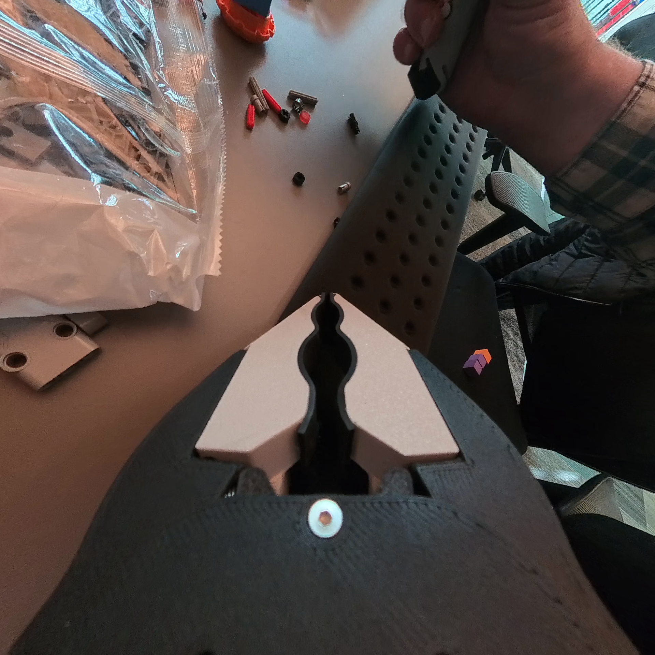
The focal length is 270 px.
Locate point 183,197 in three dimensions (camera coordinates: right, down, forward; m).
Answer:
(-0.071, -0.064, 0.135)

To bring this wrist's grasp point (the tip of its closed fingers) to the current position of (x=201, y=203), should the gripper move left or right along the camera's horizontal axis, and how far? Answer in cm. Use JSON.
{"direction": "left", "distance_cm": 6.4}

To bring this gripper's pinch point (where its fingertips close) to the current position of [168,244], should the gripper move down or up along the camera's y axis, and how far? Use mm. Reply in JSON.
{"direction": "up", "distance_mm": 18}

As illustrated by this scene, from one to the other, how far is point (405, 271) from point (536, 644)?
17.6 cm

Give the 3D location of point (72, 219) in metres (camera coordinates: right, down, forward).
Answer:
(-0.086, -0.036, 0.092)

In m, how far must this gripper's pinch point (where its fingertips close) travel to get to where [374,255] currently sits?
0.052

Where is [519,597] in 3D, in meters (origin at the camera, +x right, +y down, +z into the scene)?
(0.028, 0.040, 0.041)

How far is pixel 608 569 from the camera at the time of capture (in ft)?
0.842

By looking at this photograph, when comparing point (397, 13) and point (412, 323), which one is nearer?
point (412, 323)

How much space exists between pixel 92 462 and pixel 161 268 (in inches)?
3.10

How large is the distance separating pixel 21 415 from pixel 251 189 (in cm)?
15.0

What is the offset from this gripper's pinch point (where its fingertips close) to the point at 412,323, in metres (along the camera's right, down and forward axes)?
(0.057, 0.013, 0.032)

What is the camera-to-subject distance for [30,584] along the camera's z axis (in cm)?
9.0

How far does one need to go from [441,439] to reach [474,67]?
0.921 ft

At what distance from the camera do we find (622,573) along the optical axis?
0.249m

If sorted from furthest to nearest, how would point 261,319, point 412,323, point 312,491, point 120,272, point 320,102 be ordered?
point 320,102, point 412,323, point 261,319, point 312,491, point 120,272

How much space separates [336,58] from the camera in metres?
0.242

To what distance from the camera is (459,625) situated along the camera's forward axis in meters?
0.038

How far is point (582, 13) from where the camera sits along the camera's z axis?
0.558 feet

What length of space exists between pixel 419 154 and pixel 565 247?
30.61 inches

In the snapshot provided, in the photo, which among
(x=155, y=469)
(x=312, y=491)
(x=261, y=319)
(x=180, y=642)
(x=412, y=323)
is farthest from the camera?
(x=412, y=323)

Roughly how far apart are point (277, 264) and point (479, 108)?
0.222 metres

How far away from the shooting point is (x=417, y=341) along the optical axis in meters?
0.183

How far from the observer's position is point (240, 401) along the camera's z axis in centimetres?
7.7

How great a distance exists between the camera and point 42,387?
0.100 meters

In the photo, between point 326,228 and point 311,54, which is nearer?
point 326,228
